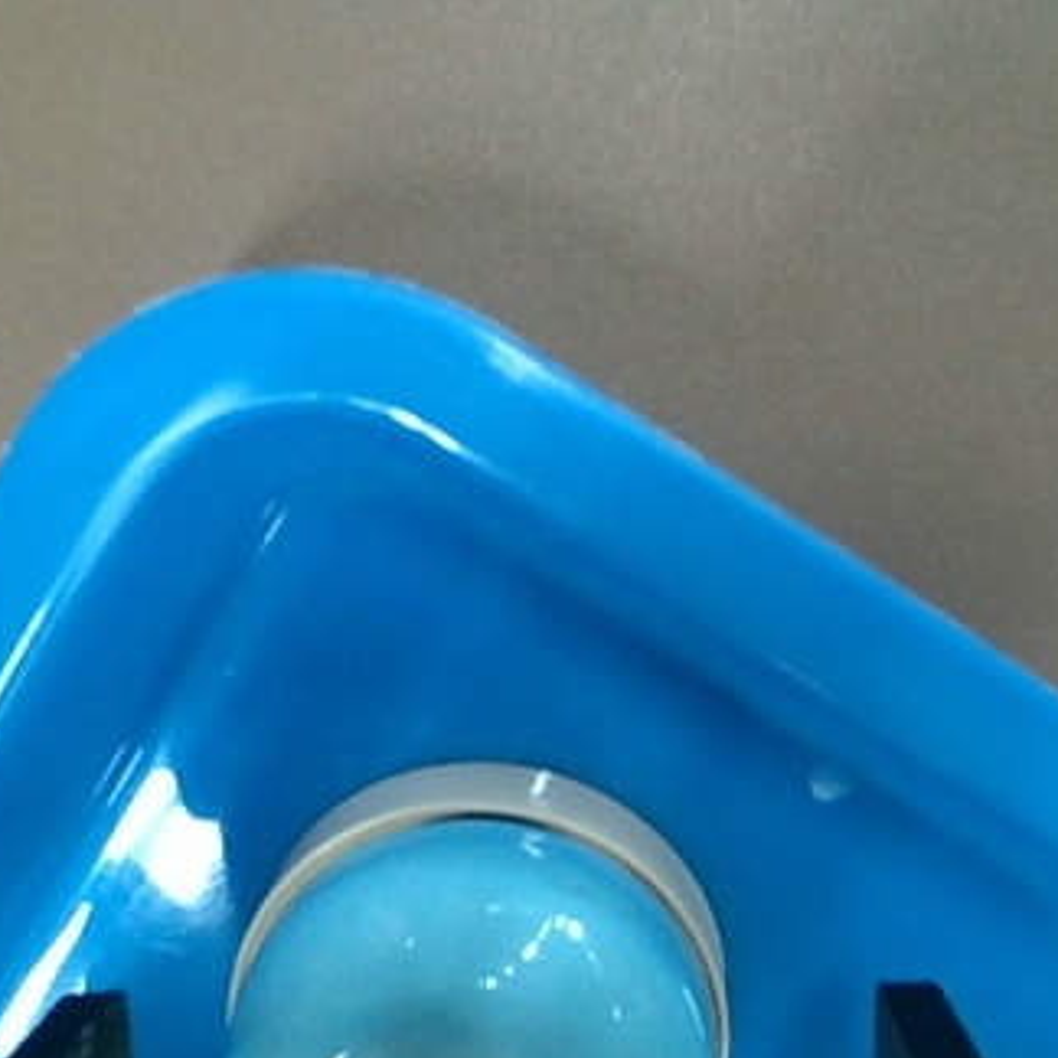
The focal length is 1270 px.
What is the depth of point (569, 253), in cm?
15.7
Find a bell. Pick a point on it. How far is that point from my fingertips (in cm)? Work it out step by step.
Where the fingertips would meet: at (502, 1010), depth ≈ 16.4 cm
Bell: at (478, 1049), depth ≈ 13.4 cm
Ahead = object depth − fingertip depth = 13.4 − 16.4 = -3.0 cm
Right of the fingertips ≈ -0.1 cm
Down from the fingertips ≈ -0.7 cm
Total distance = √(ahead² + right² + down²) = √((-3.0)² + (-0.1)² + (-0.7)²) = 3.1 cm
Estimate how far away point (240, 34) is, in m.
0.153
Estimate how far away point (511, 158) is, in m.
0.155
